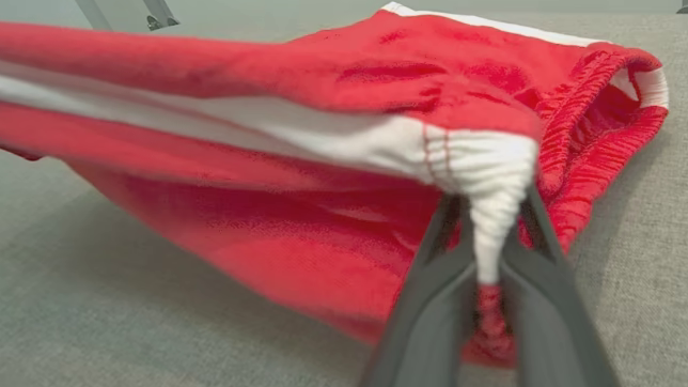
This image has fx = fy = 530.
Give the depth of pixel (488,206) relative to the camera. Measure in centimetres. Format: JSON
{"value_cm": 8.1}
I want to know how far pixel (61,358) is from the camera. Measure in centimetres. Format: JSON
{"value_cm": 25.4}
Now determine: pixel (675,190) or pixel (217,114), which is farther from the camera? Format: JSON
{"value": "pixel (675,190)"}
What depth does the camera see pixel (682,6) at? Measure in centimetres. Format: JSON
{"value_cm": 55.0}
